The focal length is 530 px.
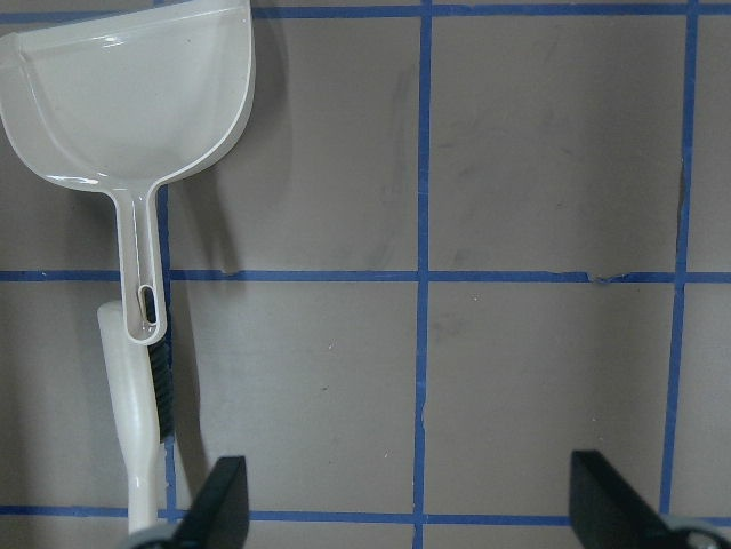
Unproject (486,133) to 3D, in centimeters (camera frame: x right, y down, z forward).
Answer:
(10.7, -12.9, 48.0)

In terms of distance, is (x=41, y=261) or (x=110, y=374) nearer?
(x=110, y=374)

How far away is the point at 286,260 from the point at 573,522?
385 millimetres

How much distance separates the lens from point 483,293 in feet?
1.62

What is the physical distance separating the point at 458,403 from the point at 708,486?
0.25 meters

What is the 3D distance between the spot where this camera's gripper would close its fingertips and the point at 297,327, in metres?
0.35

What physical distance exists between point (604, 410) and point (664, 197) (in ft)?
0.67

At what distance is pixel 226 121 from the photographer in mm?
478

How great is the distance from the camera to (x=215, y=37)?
1.553 ft

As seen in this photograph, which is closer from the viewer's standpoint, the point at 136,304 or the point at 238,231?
the point at 136,304

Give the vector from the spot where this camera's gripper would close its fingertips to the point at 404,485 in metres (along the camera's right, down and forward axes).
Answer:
(0.024, 0.145, 0.353)

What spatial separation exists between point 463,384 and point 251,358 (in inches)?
7.96

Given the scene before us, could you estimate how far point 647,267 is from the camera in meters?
0.49

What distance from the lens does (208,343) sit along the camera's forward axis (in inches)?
19.90

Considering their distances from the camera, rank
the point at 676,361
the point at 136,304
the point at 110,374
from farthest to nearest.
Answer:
1. the point at 676,361
2. the point at 110,374
3. the point at 136,304

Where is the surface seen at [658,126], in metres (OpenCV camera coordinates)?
(0.261, -0.134, 0.474)

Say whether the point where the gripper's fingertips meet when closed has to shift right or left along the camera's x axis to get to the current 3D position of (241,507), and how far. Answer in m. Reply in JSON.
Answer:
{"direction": "left", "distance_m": 0.045}

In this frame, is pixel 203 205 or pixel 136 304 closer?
pixel 136 304

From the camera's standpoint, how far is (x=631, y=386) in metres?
0.50

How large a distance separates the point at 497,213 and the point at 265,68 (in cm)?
24.9

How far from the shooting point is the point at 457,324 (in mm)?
497

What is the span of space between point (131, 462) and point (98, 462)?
0.300ft

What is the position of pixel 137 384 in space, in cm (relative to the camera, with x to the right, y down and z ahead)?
(-19.6, 9.3, 45.2)

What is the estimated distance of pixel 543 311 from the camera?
49.3 centimetres

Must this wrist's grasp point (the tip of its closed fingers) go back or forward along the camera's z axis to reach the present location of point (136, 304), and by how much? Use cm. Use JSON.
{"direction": "forward", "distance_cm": 25.6}

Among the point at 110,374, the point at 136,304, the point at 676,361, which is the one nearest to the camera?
the point at 136,304

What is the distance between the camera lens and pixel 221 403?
20.10 inches
